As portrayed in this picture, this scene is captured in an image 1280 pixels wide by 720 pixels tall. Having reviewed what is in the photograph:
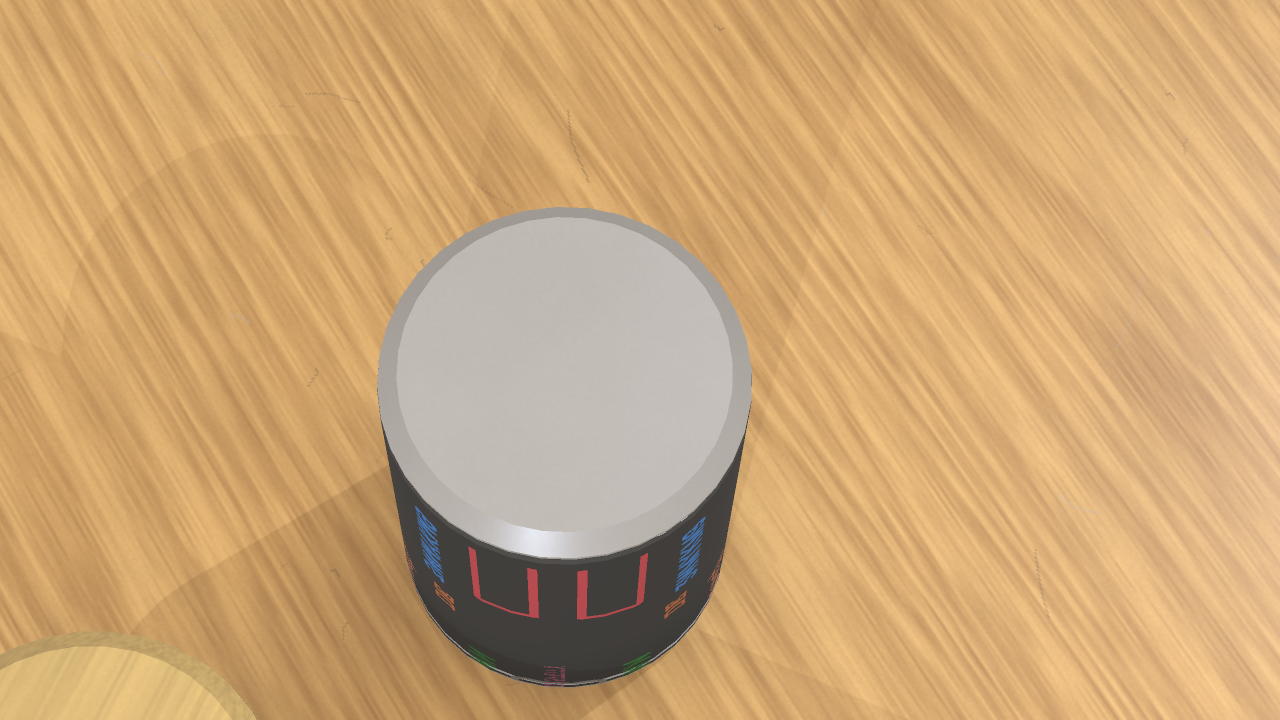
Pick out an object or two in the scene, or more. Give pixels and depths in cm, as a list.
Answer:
- can (564, 441): 53.6 cm

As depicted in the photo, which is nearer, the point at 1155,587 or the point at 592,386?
the point at 592,386

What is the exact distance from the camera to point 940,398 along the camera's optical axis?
659 millimetres

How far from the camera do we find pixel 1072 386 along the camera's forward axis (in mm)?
661

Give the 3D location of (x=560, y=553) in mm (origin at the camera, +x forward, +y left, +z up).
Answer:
(532, 15, -37)

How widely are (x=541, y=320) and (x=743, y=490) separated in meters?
0.119

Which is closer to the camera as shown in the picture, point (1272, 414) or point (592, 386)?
point (592, 386)

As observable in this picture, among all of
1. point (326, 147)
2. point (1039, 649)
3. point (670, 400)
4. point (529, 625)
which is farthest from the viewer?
point (326, 147)

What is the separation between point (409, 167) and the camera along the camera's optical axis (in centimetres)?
67.7

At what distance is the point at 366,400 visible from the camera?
0.655 metres

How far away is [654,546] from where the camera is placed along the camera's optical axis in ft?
1.774

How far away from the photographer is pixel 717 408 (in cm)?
54.0

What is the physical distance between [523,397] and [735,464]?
4.5 centimetres

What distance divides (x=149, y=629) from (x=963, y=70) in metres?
0.242

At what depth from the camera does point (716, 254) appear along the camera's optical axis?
0.671 m

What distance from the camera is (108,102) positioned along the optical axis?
0.681m

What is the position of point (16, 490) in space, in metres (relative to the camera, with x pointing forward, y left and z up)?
(0.645, 0.146, -0.030)

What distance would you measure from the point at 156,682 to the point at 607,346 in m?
0.108
